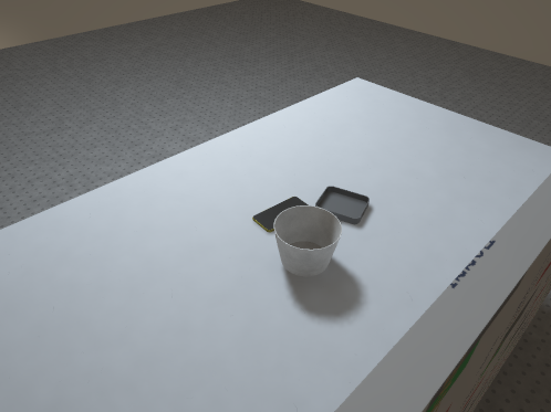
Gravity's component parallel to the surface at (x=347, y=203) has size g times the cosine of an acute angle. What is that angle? 90°.
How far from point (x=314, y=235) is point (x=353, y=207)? 189 millimetres.
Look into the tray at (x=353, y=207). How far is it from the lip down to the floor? 18 millimetres.
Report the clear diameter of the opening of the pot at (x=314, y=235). 148 millimetres.
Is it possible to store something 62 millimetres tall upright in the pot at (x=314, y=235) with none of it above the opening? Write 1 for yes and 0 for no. 1
